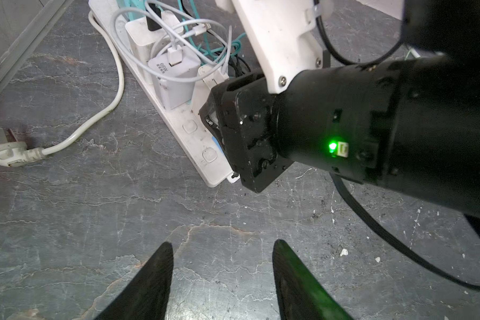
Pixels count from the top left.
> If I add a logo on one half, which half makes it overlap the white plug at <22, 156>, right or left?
left
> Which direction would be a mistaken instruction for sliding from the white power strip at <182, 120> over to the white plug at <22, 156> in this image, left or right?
right
